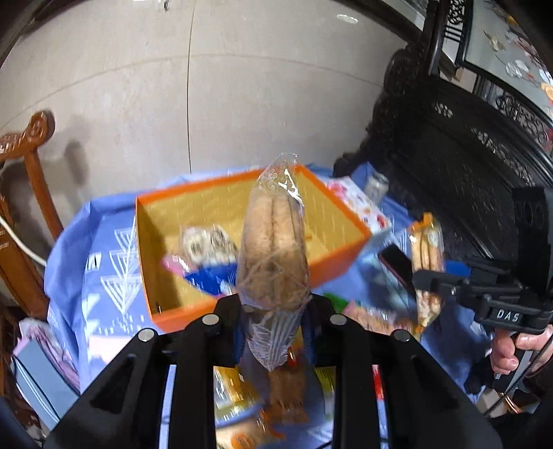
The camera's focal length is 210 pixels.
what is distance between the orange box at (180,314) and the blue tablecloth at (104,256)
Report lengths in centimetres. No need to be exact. 29
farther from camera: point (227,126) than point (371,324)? Yep.
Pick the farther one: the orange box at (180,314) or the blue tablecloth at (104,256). blue tablecloth
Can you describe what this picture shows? A dark gripper holds a clear plastic package of something light brown above a table with a blue patterned cloth, an open orange box and various packaged items, while a hand works another gripper on the right.
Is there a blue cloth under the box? Yes, there is.
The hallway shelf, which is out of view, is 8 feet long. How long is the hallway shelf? 8 feet
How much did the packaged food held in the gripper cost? The photo can't show its price.
